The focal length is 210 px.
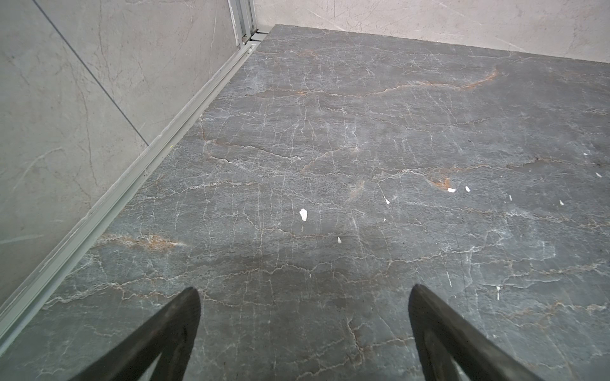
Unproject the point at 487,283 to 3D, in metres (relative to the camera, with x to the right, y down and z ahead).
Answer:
(0.124, 0.064, 0.145)

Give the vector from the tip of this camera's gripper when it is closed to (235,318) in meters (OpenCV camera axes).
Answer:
(-0.043, 0.031, 0.041)

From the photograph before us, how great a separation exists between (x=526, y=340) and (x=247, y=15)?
52.1 centimetres

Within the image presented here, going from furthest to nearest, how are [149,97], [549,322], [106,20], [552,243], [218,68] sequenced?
[218,68]
[149,97]
[106,20]
[552,243]
[549,322]

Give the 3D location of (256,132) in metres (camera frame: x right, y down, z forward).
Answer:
(-0.052, -0.049, 0.229)

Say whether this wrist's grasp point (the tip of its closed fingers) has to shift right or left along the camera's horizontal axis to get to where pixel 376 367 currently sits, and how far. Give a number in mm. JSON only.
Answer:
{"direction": "right", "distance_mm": 41}

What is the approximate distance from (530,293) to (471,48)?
13.04 inches

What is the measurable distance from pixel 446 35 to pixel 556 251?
338 mm

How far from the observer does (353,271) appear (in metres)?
0.150

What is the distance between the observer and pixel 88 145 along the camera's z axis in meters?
0.222

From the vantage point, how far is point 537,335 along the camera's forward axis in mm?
128

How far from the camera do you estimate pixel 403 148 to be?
0.696 feet

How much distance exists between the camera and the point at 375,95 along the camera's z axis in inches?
10.27

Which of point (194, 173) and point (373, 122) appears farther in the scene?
point (373, 122)

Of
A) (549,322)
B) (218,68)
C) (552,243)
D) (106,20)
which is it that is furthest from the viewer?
(218,68)

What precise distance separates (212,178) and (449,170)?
21.8cm

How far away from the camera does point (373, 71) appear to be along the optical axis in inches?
11.39

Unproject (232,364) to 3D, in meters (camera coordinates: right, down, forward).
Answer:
(-0.042, 0.099, 0.123)

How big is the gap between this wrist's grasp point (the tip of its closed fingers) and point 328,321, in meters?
0.053

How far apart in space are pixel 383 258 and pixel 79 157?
0.989ft

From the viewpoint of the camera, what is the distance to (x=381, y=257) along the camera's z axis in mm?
155

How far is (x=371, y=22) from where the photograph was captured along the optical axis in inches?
14.37

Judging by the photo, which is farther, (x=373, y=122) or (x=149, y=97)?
(x=149, y=97)

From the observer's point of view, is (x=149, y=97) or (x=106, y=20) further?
(x=149, y=97)

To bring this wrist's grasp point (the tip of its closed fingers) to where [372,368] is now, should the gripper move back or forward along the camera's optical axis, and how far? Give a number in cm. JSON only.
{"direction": "forward", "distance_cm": 2.7}

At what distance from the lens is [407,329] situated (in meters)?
0.131

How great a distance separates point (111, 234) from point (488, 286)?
278 millimetres
